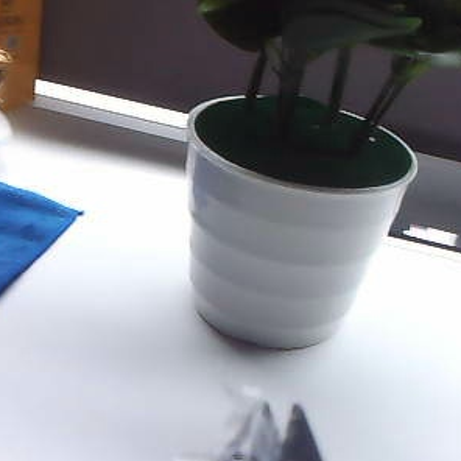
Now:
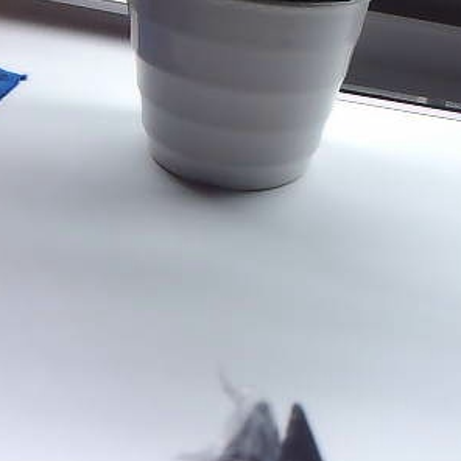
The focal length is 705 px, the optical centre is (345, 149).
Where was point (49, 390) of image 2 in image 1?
out of view
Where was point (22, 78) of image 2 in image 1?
[80, 214]
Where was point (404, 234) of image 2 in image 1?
[431, 406]
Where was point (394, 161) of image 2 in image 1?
[425, 317]
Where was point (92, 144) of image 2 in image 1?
[140, 290]
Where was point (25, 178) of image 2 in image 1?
[77, 329]
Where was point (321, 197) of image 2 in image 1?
[352, 358]
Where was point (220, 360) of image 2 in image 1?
out of view
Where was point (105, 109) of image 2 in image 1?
[153, 250]
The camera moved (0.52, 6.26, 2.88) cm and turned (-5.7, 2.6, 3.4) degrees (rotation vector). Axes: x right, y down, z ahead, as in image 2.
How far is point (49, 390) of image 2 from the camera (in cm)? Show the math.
Same point in image 1: out of view, so can't triangulate
Depth: about 28.9 cm
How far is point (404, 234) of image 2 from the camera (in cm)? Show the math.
Same point in image 1: (431, 406)
Lens distortion: small
With the camera's turn undone = (431, 406) rotated by (5.7, -2.6, -3.4) degrees = (409, 324)
Disparity in y = 324 - 234 = 90 px
Pixels from centre = 324 - 149 = 175 px
Depth = (focal length * move down - pixels from centre * move ahead) / disparity = (705 * 6.26 - 175 * 2.88) / 90 = (4413.3 - 504) / 90 = 3909.3 / 90 = 43.4 cm
